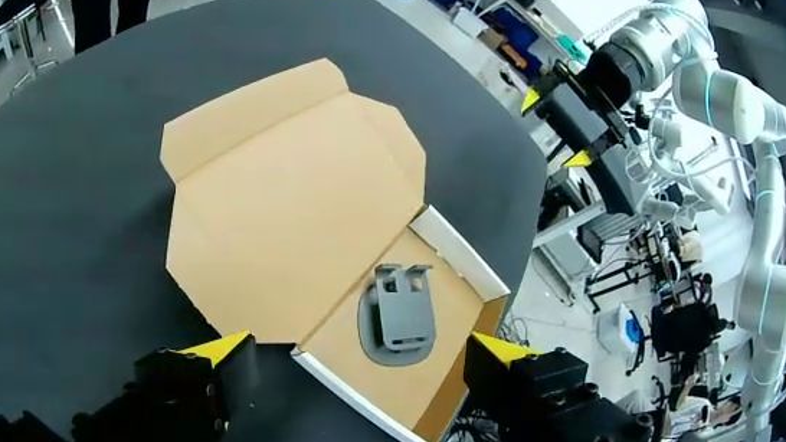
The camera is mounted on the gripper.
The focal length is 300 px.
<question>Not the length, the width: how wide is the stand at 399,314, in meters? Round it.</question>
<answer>0.07 m</answer>
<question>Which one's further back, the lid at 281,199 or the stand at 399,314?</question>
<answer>the stand</answer>
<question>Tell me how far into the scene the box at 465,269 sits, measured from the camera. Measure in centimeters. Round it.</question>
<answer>33 cm</answer>
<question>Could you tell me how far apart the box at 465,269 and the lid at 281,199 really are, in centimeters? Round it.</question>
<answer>22 cm</answer>
